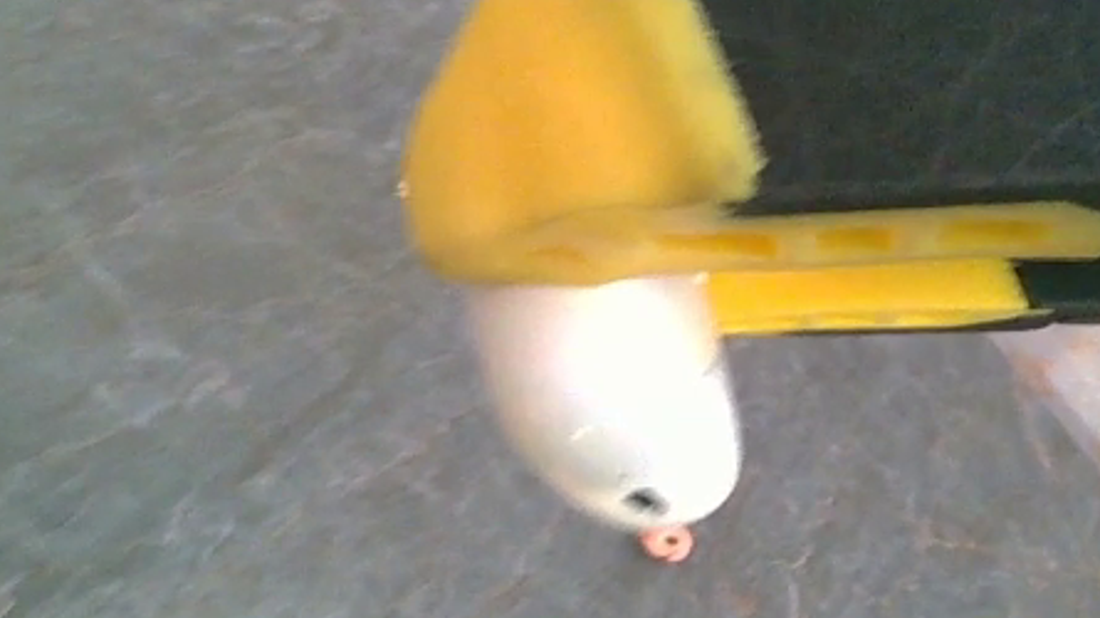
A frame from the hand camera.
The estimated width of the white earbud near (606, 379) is 24 millimeters.
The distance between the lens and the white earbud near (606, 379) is 96 millimeters.
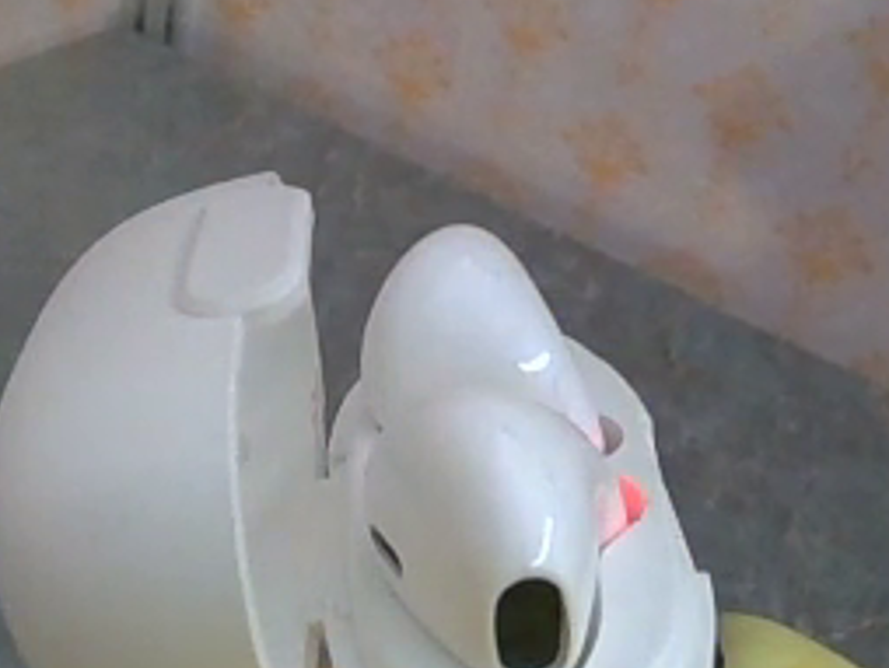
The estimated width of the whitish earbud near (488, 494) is 12 millimeters.
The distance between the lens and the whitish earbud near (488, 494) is 66 millimeters.
